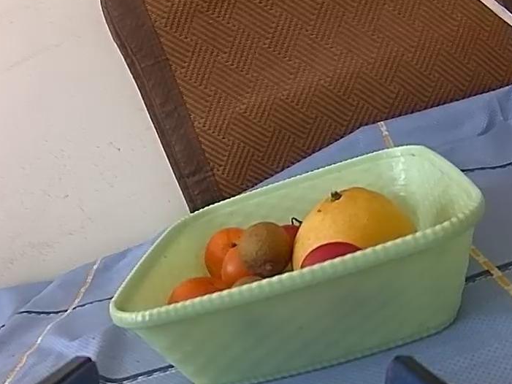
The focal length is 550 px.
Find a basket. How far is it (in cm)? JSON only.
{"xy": [311, 323], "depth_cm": 21.5}
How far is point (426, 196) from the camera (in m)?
0.31
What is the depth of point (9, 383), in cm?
33.7
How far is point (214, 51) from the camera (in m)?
0.47
